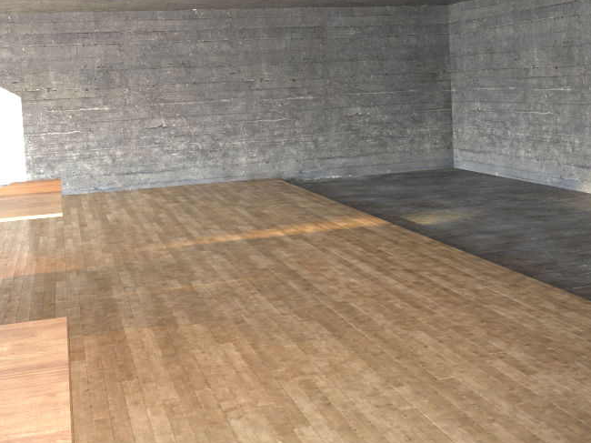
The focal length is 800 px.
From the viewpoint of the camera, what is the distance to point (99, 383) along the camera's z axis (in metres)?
4.04

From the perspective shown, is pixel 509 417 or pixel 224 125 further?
pixel 224 125

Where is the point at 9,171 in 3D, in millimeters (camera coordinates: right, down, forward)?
(-3989, -707, 11279)

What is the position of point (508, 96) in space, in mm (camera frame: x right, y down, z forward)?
(2980, -1735, 11036)

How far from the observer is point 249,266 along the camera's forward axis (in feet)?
20.9

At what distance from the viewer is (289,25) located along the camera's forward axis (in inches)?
462

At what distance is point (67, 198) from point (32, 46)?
2125mm

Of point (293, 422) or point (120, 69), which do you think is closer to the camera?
point (293, 422)

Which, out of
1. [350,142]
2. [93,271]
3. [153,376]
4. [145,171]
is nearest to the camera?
[153,376]

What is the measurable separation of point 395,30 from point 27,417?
36.7 feet

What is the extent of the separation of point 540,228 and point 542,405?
172 inches

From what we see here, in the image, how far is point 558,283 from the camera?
569cm

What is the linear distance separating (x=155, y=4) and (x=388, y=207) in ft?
13.4

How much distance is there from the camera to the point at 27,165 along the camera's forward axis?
11.0 metres

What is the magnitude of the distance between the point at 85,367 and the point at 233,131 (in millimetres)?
7760

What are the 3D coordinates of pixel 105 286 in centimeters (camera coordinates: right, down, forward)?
(-139, 46, 596)

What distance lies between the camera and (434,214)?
342 inches

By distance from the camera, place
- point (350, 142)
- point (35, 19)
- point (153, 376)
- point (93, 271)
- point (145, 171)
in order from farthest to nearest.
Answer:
point (350, 142)
point (145, 171)
point (35, 19)
point (93, 271)
point (153, 376)

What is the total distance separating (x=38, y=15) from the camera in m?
10.7

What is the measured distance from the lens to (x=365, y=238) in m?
7.17

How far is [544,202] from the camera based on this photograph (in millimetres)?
9092

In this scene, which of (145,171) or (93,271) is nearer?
(93,271)

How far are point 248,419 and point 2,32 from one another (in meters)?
8.73
